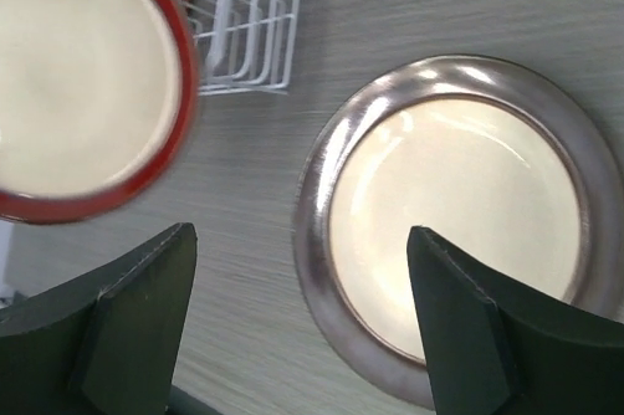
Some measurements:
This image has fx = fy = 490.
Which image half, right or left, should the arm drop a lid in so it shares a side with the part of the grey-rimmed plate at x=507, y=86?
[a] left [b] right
[b] right
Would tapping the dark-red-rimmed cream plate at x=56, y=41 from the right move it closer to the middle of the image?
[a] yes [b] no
[b] no
